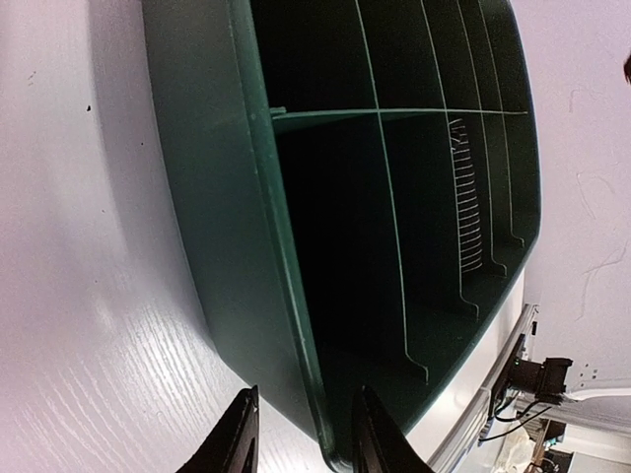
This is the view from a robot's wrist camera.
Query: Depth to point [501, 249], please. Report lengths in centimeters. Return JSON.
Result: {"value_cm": 22.5}
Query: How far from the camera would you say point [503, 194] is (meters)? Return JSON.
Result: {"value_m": 0.230}
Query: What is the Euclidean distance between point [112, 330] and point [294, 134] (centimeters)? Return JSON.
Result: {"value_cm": 11.2}
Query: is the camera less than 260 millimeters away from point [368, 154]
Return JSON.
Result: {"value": true}
